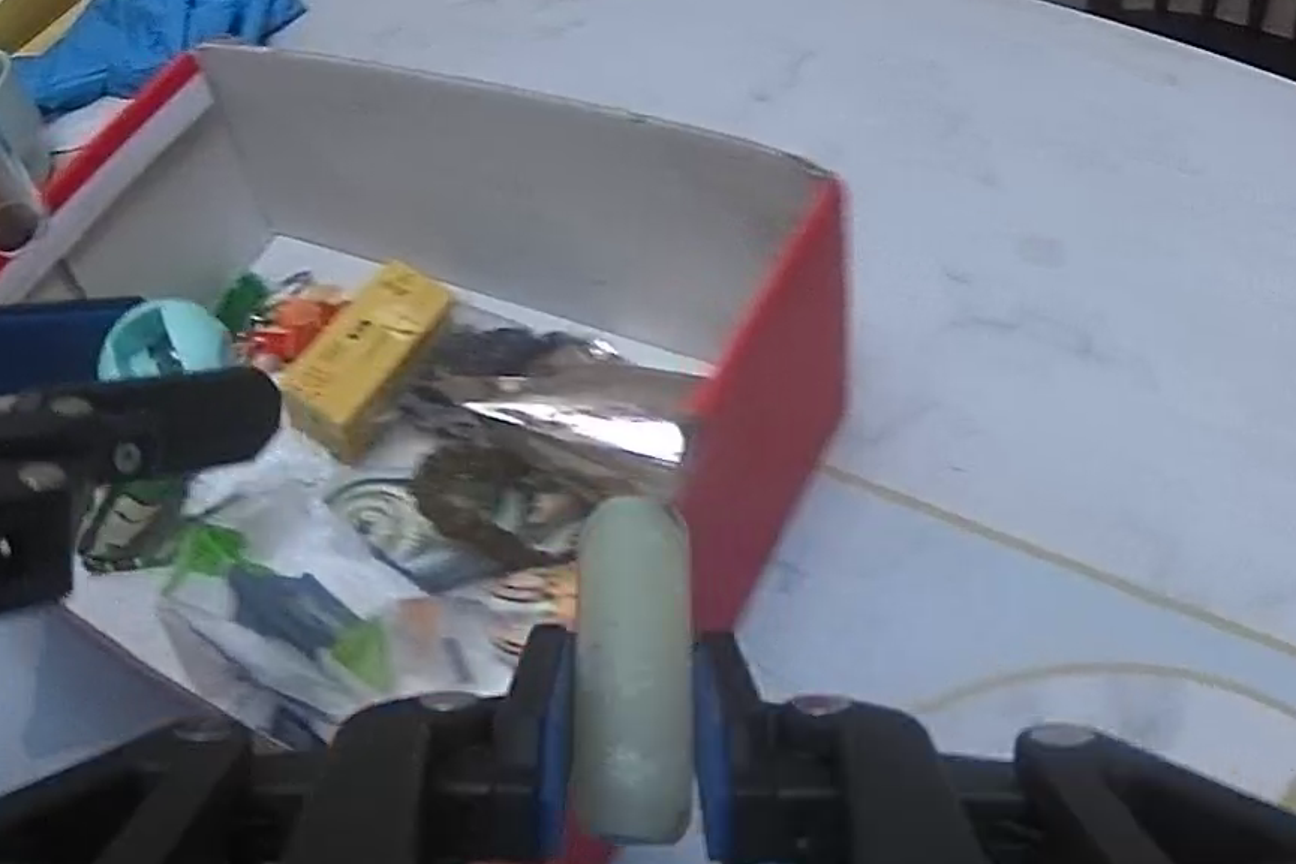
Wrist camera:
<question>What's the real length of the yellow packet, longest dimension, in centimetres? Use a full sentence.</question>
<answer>End to end, the yellow packet spans about 7.5cm.</answer>
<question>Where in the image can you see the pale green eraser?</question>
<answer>column 634, row 662</answer>
